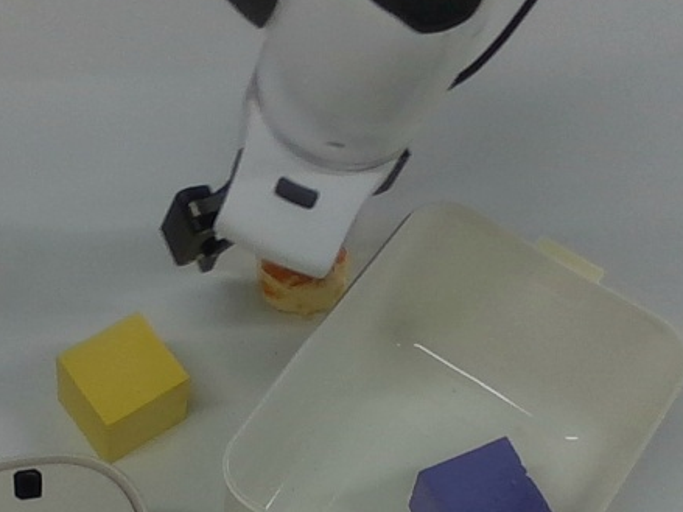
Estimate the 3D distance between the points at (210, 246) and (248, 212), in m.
0.150
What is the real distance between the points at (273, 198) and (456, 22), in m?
0.145
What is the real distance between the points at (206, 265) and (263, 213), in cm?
18.5
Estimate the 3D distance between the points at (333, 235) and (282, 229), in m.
0.026
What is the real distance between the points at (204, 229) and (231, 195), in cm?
10.1
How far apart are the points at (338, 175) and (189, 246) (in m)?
0.148
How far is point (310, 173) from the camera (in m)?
0.690
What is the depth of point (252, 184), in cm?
69.2
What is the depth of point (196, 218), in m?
0.792
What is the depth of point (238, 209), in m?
0.693
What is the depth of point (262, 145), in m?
0.690
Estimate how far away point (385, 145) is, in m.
0.672
